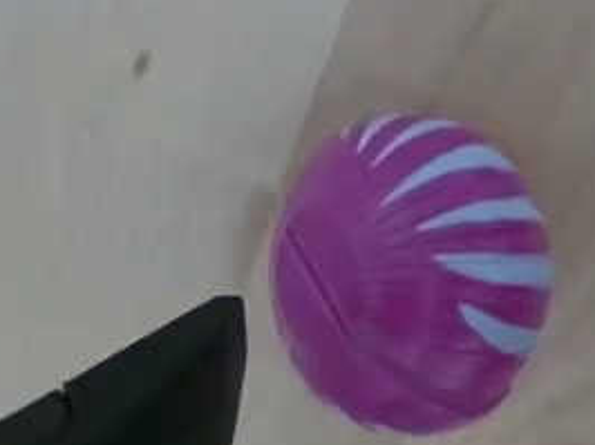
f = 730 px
Across, is the magenta white-striped ball at (414,273) bigger than 70mm? Format: JSON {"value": false}
Please report the distance between the lens and the magenta white-striped ball at (414,273). (Unit: millimetres) Format: JSON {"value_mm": 112}
